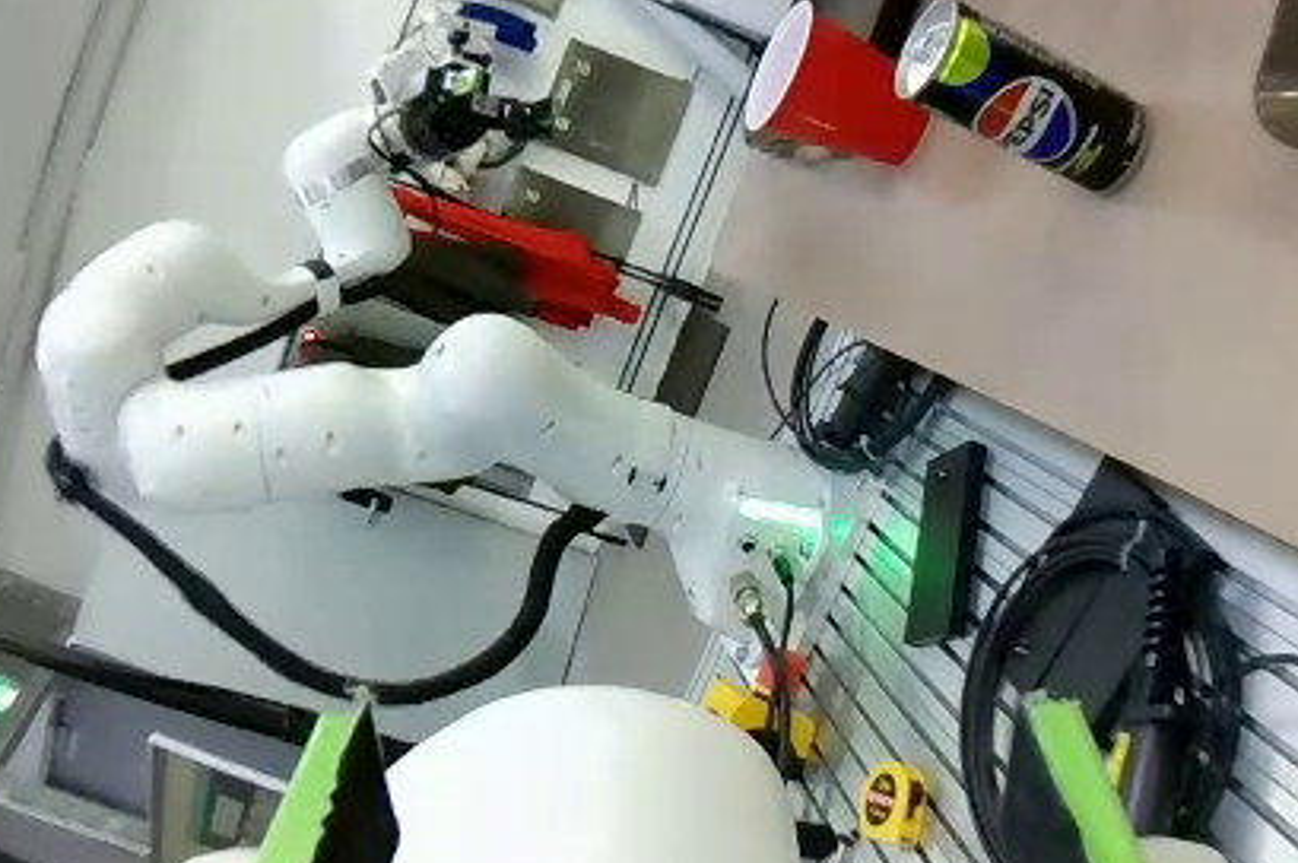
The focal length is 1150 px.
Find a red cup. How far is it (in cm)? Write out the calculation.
Location: (823, 90)
Edges: (819, 146), (866, 42)
Apparent size = sqrt((866 - 819)**2 + (146 - 42)**2) = 114 px
True size ~ 8.1 cm
Distance from the camera = focal length * true size / apparent size = 1150 * 8.1 / 114 = 81.7 cm
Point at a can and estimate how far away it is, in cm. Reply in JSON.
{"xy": [969, 71], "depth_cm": 47.5}
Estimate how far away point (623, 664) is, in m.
4.163
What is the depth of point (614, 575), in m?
4.675
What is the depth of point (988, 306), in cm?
61.8
